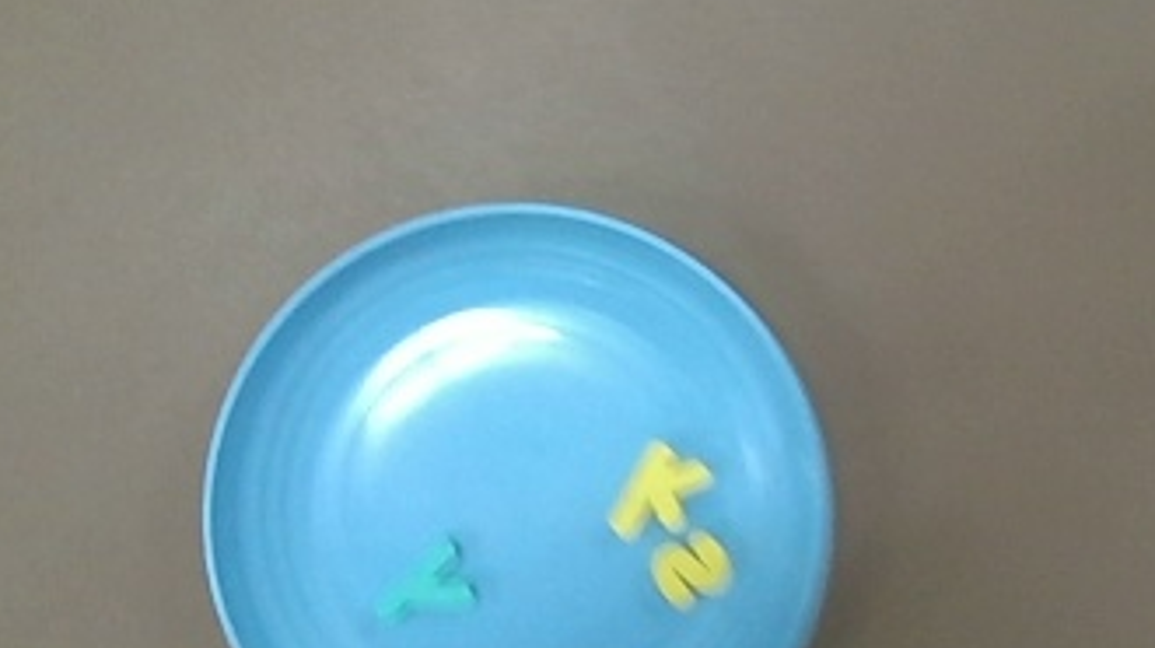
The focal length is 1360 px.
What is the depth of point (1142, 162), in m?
0.458
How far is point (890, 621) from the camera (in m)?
0.456
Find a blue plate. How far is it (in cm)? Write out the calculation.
Pixel: (516, 499)
Edge pixels: (204, 520), (831, 520)
Size in pixels = 831 − 204 = 627 px
Actual size ≈ 19.9 cm
Distance from the camera = focal length × actual size / size in pixels = 1360 × 19.9 / 627 = 43.2 cm
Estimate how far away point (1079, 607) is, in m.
0.458
